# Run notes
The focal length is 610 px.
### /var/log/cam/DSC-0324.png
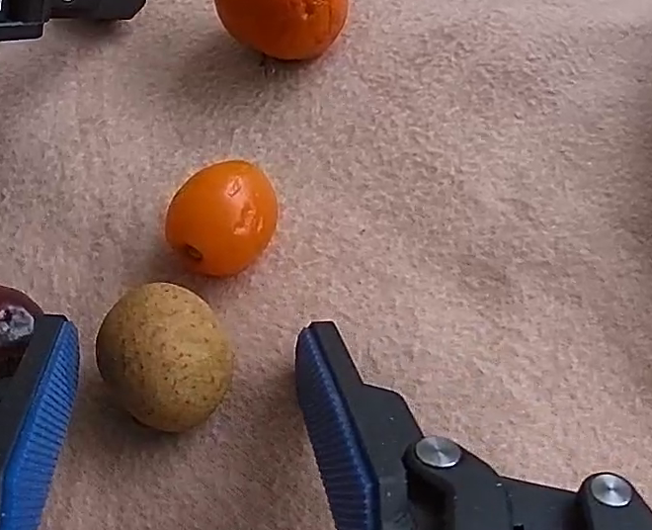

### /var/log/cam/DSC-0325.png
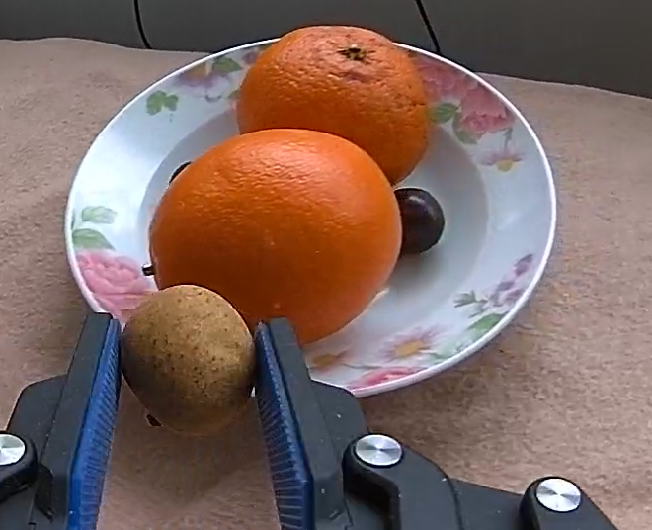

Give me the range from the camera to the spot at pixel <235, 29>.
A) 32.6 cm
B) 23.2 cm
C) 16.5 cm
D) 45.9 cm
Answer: D)
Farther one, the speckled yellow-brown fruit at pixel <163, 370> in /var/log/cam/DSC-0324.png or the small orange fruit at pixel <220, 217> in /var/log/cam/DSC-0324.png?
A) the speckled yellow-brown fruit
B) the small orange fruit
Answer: B)
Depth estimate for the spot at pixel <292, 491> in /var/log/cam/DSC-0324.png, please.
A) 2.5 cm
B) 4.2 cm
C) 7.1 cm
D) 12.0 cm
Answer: D)
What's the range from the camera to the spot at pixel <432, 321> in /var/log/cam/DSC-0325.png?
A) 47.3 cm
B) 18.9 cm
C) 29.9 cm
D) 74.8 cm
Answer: B)
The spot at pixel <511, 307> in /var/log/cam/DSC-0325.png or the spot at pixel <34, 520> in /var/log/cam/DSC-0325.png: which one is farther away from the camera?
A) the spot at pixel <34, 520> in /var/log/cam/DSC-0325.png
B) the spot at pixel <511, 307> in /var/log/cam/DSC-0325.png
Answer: B)
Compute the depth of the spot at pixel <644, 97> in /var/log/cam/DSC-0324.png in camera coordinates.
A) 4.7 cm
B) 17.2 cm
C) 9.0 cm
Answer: B)
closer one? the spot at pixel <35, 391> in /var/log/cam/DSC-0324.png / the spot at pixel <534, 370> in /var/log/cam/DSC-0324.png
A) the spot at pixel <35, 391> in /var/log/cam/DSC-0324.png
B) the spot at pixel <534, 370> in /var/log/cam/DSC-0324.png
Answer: A)
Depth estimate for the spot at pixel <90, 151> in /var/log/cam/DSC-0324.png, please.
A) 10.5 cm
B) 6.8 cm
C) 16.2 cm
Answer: C)
